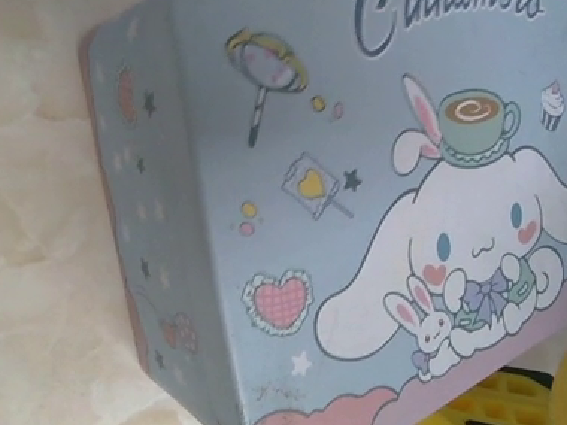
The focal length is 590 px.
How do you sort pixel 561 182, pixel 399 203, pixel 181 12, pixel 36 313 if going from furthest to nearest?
1. pixel 561 182
2. pixel 36 313
3. pixel 399 203
4. pixel 181 12

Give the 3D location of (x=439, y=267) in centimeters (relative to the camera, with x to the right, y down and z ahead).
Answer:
(4.4, 1.5, 17.0)

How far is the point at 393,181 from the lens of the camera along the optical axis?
0.156 m

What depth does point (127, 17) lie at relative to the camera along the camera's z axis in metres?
0.142

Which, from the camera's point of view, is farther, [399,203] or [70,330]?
[70,330]

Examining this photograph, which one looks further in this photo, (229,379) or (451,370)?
(451,370)

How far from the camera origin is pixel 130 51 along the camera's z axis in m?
0.142

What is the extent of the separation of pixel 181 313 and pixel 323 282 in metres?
0.037

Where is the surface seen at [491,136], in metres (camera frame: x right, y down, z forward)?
(0.062, -0.023, 0.177)

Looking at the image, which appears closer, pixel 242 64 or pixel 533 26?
pixel 242 64

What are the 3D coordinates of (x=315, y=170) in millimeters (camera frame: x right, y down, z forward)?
(8, -10, 141)

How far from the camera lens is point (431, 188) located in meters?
0.165

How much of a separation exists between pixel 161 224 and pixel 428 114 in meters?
0.078

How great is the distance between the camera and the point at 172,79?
0.123 m

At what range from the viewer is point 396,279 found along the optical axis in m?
0.160

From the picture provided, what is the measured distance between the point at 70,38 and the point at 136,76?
0.168ft

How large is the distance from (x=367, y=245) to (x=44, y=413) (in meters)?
0.115

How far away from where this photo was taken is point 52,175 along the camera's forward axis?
0.179 meters

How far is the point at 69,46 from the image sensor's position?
0.581ft

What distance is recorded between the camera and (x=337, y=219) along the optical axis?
5.76 inches

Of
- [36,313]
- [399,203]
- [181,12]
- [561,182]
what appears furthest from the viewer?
[561,182]

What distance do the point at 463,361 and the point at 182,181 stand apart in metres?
0.103
